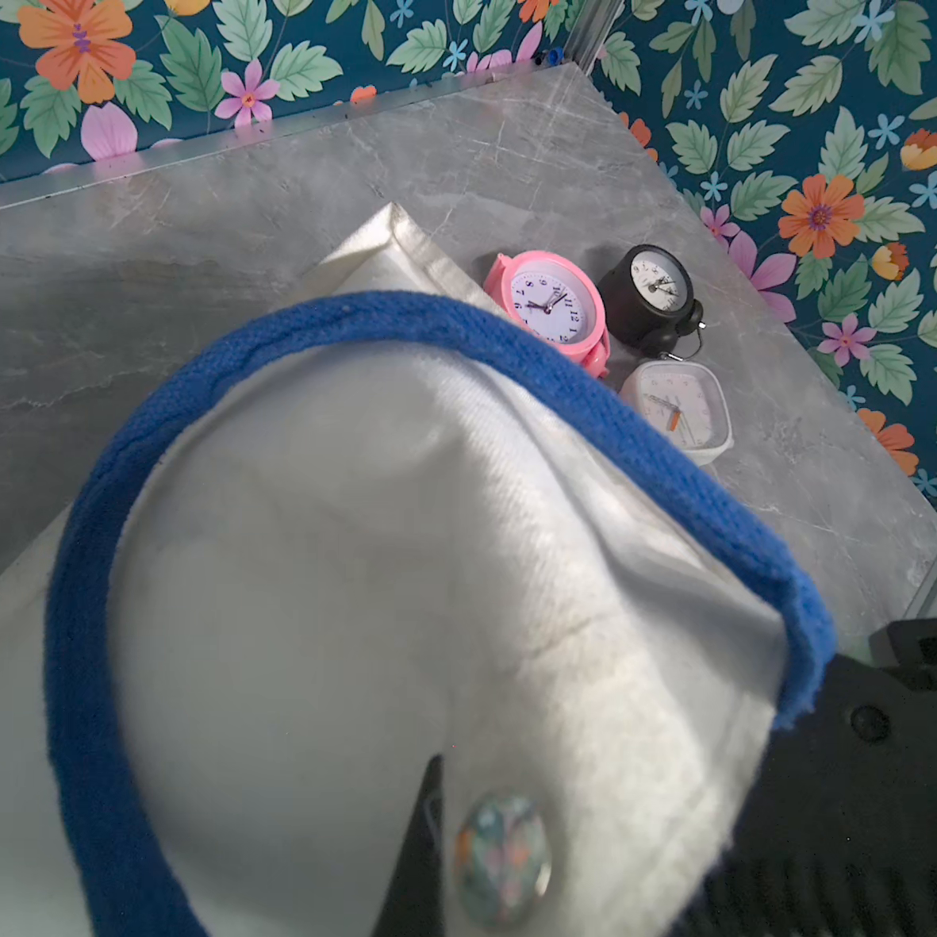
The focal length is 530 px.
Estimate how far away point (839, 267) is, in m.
0.648
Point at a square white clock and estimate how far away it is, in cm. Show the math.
Location: (679, 407)
Endpoints: (641, 362), (732, 443)
Apparent span = √((732 - 641)² + (443 - 362)²) = 122 px
True span ≈ 10.7 cm
Distance from the camera = focal length · true span / apparent span = 530 · 10.7 / 122 = 46.5 cm
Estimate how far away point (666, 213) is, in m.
0.646
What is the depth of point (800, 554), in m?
0.517
